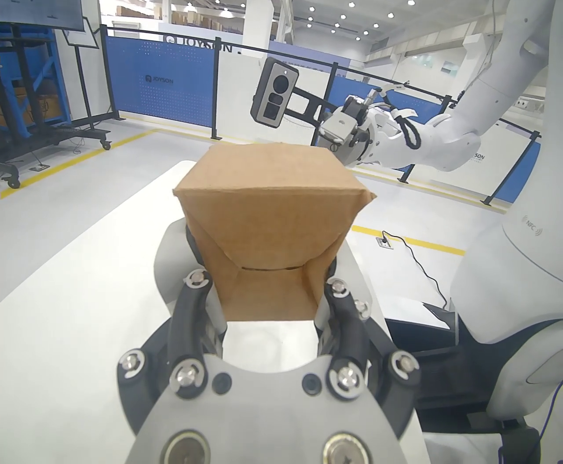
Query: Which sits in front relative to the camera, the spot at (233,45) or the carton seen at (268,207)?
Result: Checking the spot at (233,45) against the carton seen at (268,207), the one with less depth is the carton seen at (268,207).
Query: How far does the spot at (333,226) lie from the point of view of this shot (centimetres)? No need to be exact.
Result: The camera sees the spot at (333,226) at a depth of 9 cm.
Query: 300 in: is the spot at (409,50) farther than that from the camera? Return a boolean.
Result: False
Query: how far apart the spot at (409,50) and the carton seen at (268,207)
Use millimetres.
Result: A string stretched from the spot at (409,50) to the carton seen at (268,207) would measure 5909 mm.
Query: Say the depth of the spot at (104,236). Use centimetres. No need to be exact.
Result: The spot at (104,236) sits 39 cm from the camera.
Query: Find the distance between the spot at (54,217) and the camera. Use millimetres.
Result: Seen from the camera, the spot at (54,217) lies at a depth of 1239 mm.
